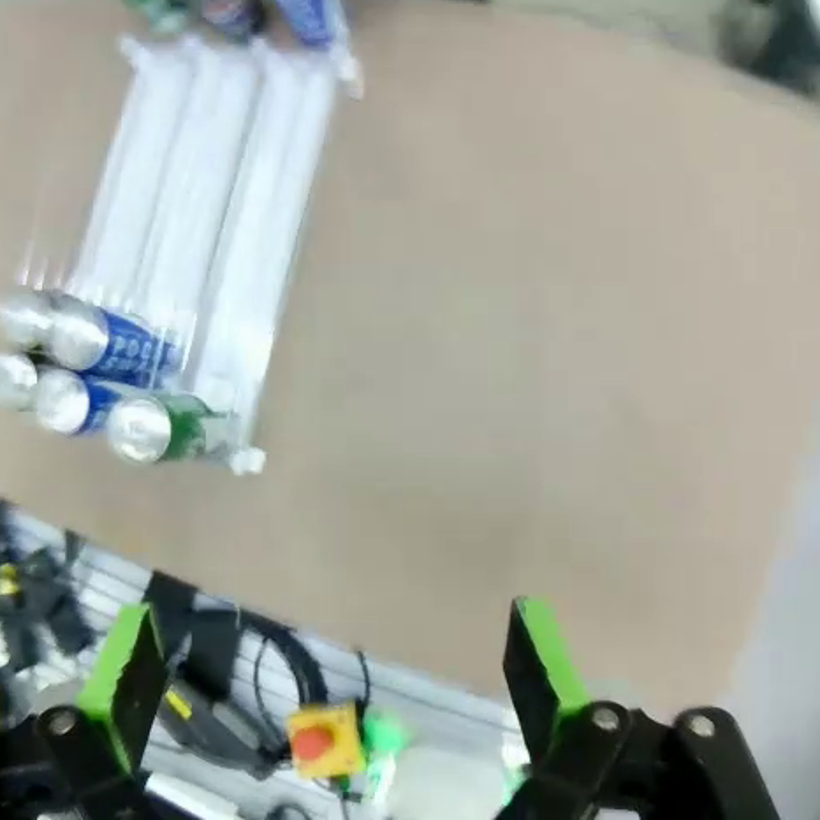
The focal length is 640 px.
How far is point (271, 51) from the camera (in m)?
0.535
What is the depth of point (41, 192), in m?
0.615
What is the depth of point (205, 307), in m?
0.569
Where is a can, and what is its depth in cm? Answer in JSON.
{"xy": [161, 428], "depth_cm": 43.4}
